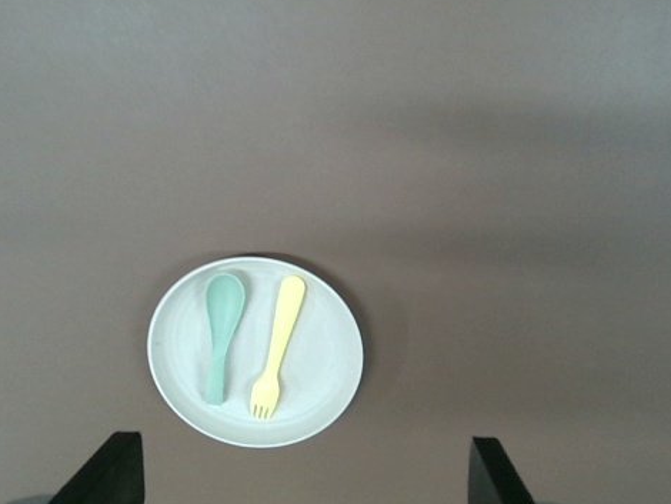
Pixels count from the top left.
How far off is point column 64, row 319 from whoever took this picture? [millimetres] 521 millimetres
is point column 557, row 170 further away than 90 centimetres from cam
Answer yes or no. no
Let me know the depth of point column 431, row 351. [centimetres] 53.1 centimetres
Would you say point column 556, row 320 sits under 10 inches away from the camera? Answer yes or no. no
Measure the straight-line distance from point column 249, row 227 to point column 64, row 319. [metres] 0.199 metres
